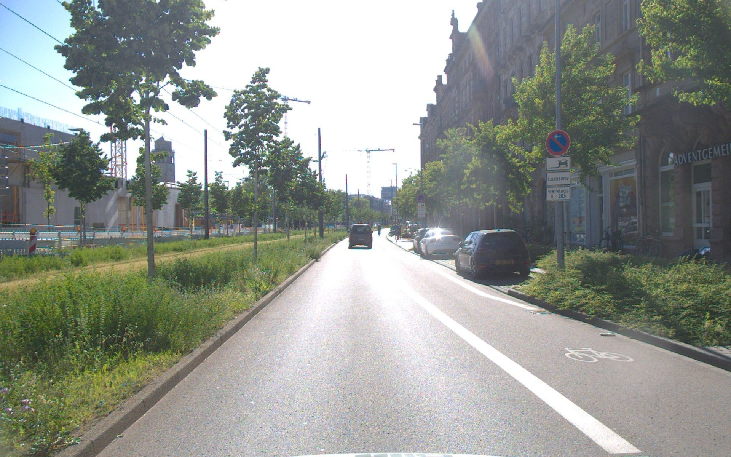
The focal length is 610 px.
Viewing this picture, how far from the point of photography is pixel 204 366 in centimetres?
675

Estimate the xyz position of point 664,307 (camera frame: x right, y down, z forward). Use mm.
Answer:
(4382, 1180, 9190)

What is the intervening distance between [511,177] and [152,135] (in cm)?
2267

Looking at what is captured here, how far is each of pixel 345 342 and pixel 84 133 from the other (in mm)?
25694

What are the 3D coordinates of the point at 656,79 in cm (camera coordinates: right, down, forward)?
(506, -244, 1089)

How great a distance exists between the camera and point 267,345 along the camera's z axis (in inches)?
316

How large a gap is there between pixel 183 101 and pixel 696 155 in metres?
17.2

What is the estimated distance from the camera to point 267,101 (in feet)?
62.6

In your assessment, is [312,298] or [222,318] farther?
[312,298]

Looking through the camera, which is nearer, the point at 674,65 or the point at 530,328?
the point at 530,328

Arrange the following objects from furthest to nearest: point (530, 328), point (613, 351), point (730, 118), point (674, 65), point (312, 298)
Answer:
point (730, 118) > point (312, 298) > point (674, 65) > point (530, 328) > point (613, 351)

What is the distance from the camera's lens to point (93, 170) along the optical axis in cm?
2918

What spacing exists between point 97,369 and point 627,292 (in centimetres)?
819

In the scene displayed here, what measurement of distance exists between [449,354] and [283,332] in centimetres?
269

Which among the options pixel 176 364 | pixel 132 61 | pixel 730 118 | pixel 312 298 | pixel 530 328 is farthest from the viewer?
pixel 730 118

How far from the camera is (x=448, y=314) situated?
11.2 meters

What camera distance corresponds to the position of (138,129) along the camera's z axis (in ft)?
31.1

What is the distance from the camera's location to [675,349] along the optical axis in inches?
317

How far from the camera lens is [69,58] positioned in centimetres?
941

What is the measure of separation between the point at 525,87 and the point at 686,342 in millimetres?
13721

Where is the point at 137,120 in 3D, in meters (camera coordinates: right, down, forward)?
(-3.56, -1.51, 9.36)

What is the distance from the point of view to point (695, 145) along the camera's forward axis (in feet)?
69.1

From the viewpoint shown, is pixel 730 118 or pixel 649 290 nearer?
pixel 649 290
